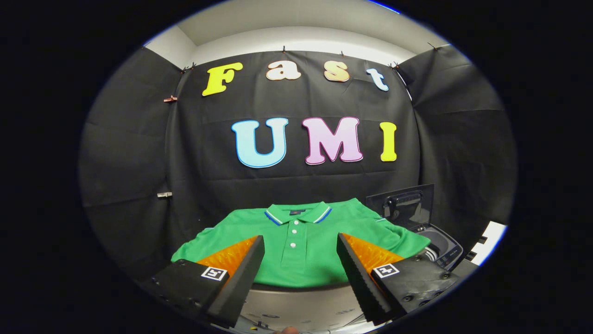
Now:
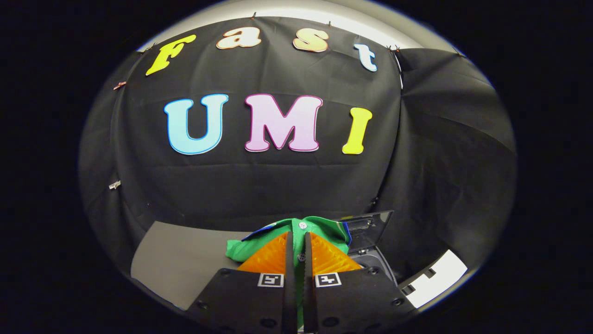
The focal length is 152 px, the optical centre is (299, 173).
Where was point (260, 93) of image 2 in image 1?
[312, 117]
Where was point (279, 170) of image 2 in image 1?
[336, 179]
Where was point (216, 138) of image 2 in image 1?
[281, 153]
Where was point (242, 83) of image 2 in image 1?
[296, 109]
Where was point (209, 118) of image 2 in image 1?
[274, 137]
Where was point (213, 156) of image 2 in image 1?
[278, 169]
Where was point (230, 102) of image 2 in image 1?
[290, 125]
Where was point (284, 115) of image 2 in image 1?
[333, 133]
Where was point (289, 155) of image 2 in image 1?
[341, 165]
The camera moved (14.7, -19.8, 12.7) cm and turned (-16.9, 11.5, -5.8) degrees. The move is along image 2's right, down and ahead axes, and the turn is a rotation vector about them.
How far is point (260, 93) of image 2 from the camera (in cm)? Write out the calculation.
In image 1: (312, 117)
Lens distortion: too large to triangulate
Depth by eye ≈ 57.9 cm
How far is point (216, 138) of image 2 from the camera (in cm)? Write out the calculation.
In image 1: (281, 153)
Lens distortion: too large to triangulate
Depth by eye ≈ 60.6 cm
